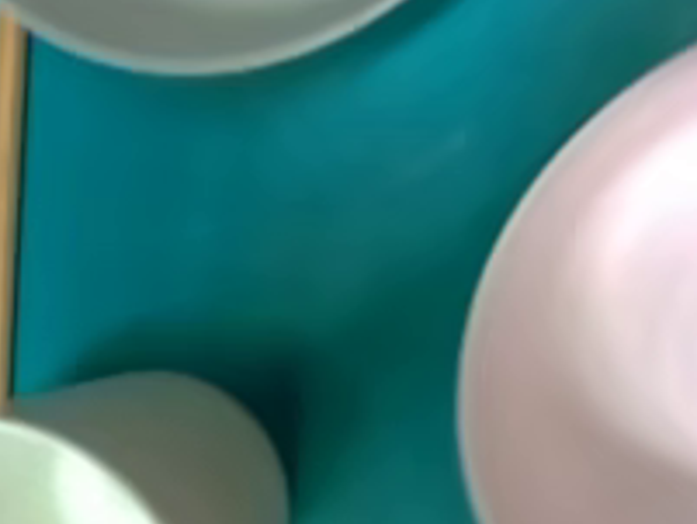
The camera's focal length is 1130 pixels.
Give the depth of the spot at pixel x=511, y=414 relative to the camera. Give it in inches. ~7.8 inches
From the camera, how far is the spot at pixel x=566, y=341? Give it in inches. ~8.5 inches
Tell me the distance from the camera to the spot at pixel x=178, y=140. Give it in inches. ~9.6 inches
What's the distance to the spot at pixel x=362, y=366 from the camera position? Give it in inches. ~9.5 inches
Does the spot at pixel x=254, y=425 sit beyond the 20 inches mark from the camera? no
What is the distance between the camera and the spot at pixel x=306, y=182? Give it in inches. ~9.4 inches
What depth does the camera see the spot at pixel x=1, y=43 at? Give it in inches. ~9.5 inches
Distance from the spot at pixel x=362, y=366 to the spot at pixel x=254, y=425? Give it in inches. ~1.0 inches
